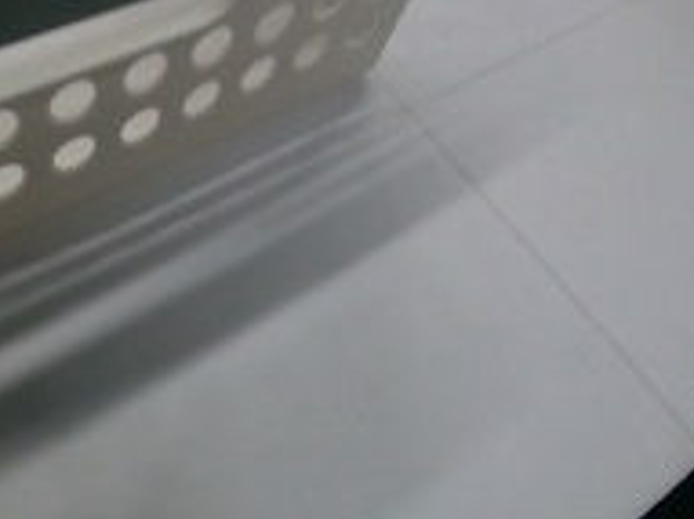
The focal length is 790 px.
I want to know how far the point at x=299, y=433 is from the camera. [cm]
15.6 cm

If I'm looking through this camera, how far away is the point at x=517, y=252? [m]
0.194 m

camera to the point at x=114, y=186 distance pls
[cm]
17.3 cm

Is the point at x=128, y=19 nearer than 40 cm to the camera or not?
yep

